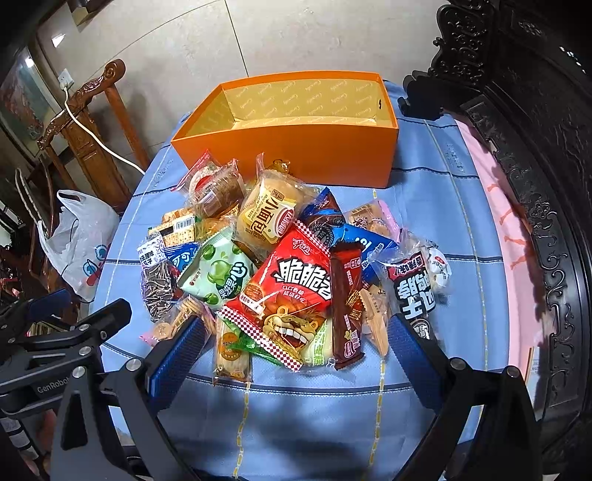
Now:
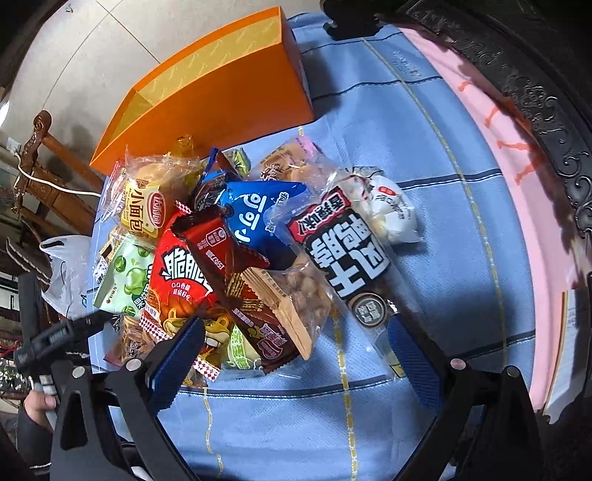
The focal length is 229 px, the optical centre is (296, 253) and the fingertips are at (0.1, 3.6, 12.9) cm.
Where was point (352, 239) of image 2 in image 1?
[422, 285]
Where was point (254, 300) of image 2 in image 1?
[358, 311]
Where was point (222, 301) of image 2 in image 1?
[338, 308]
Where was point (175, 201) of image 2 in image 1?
[297, 220]
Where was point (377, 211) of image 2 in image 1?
[433, 271]
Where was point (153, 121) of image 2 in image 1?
[251, 136]
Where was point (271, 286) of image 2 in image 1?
[372, 304]
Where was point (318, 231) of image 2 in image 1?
[406, 276]
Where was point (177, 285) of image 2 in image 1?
[289, 288]
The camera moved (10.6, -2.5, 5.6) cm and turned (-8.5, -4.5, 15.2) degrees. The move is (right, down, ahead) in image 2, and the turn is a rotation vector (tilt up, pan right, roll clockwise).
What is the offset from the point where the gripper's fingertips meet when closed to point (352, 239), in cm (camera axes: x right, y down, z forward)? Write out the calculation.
Match in image 1: (422, 285)
Lens distortion: too large to triangulate
Depth ≈ 13.3 cm
Right of the camera = (x - centre x) · depth / focal length = (352 - 296) · 13.3 / 229 = 3.3 cm
Down from the camera = (y - centre y) · depth / focal length = (239 - 253) · 13.3 / 229 = -0.8 cm
From the fingertips = (right, down, depth) - fingertips = (3.3, -0.8, 13.3) - (0.1, 3.6, 12.9) = (3.2, -4.4, 0.4) cm
Between the fingers? no
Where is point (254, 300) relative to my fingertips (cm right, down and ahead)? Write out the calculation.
Match in image 1: (358, 311)
Lens distortion: small
With the camera's turn undone = (358, 311) rotated by (8.5, 4.5, -15.2) degrees = (385, 257)
Disparity in x = 385 - 254 = 131 px
Pixels from centre = 385 - 296 = 89 px
Depth = (focal length · move right - pixels from centre · move ahead) / disparity = (229 · 10.6 - 89 · 5.6) / 131 = (2427.4 - 498.4) / 131 = 1929 / 131 = 14.7 cm
Right of the camera = (x - centre x) · depth / focal length = (254 - 296) · 14.7 / 229 = -2.7 cm
Down from the camera = (y - centre y) · depth / focal length = (300 - 253) · 14.7 / 229 = 3.0 cm
From the fingertips = (right, down, depth) - fingertips = (-2.7, 3.0, 14.7) - (0.1, 3.6, 12.9) = (-2.8, -0.6, 1.8) cm
Between the fingers? no
